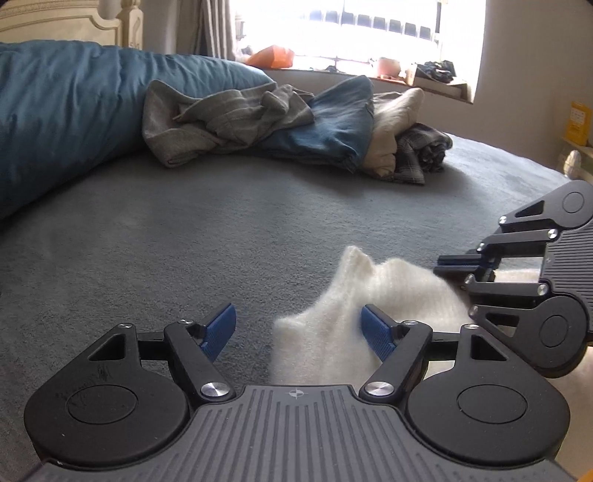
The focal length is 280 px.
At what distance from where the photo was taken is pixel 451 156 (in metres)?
0.554

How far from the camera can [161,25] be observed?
100.3cm

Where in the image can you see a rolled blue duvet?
(67, 111)

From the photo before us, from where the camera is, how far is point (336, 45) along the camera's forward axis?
1.799 metres

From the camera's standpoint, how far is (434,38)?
157.9cm

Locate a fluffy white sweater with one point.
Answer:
(334, 334)

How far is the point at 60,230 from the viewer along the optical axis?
0.776 ft

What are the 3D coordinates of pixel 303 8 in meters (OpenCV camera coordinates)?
(0.049, -1.916, 1.658)

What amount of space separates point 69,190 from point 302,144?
0.373m

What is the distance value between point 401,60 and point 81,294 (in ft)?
7.010

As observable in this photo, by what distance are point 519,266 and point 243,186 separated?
342 mm

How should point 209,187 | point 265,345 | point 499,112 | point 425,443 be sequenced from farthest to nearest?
point 499,112 > point 209,187 > point 265,345 > point 425,443

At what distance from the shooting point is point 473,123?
50.93 inches

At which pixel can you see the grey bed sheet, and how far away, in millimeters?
[167,241], 237 millimeters

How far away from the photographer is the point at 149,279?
0.197 meters

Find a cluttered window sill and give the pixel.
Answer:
(426, 80)

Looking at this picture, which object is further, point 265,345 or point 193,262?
point 193,262

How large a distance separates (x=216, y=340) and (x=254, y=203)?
207 millimetres

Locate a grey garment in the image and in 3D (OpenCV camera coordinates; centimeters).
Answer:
(222, 119), at (-11.8, -19.7, 39.8)

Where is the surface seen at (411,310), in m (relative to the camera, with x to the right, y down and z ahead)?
(0.071, 0.042, 0.159)

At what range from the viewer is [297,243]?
0.809 feet

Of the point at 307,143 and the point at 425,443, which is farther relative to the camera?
the point at 307,143
